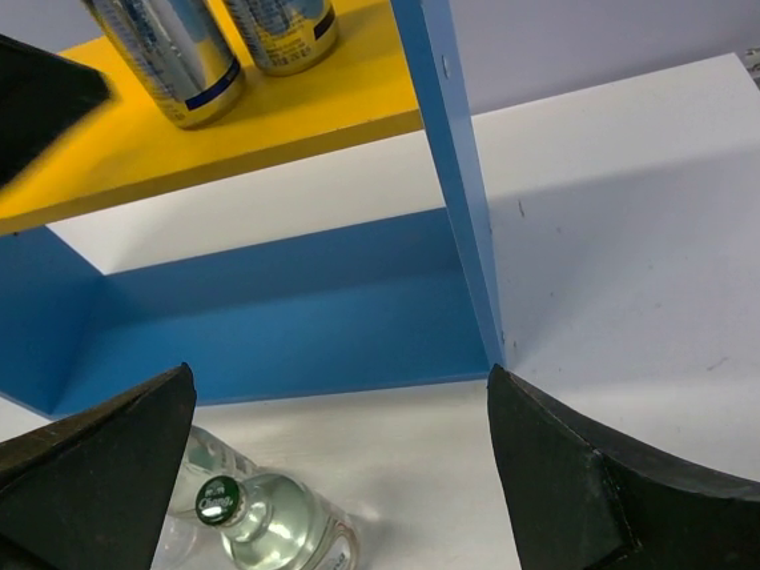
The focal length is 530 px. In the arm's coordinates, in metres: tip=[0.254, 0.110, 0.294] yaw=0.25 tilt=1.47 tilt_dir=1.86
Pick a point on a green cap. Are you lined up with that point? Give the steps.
Green cap: pixel (217, 502)
Going straight down, the gripper lands at: (490, 554)
Gap right in the picture: about -0.119 m
Gap up in the picture: about 0.004 m
Picture right, in the arm's axes = (cos(yaw), sin(yaw)) = (cos(0.25), sin(0.25)) = (0.969, 0.247)
Picture up, in the arm's axes = (-sin(yaw), cos(yaw)) = (-0.247, 0.969)
Move = gap right * picture right + gap up * picture up = -0.119 * (0.969, 0.247) + 0.004 * (-0.247, 0.969) = (-0.116, -0.026) m
Goal = tip + move = (0.254, 0.110) + (-0.116, -0.026) = (0.138, 0.084) m
Distance to move = sqrt((-0.116)^2 + (-0.026)^2) = 0.119 m
Lined up (within 0.02 m)? 0.119 >= 0.02, so no
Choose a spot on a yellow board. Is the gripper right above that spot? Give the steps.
Yellow board: pixel (125, 153)
Going straight down, the gripper lands at: (490, 554)
Gap right in the picture: about -0.143 m
Gap up in the picture: about 0.175 m
Picture right, in the arm's axes = (cos(yaw), sin(yaw)) = (cos(0.25), sin(0.25)) = (0.969, 0.247)
Picture up, in the arm's axes = (-sin(yaw), cos(yaw)) = (-0.247, 0.969)
Move = gap right * picture right + gap up * picture up = -0.143 * (0.969, 0.247) + 0.175 * (-0.247, 0.969) = (-0.182, 0.134) m
Goal = tip + move = (0.254, 0.110) + (-0.182, 0.134) = (0.072, 0.244) m
Distance to move = sqrt((-0.182)^2 + 0.134^2) = 0.226 m
Lined up (within 0.02 m)? 0.226 >= 0.02, so no
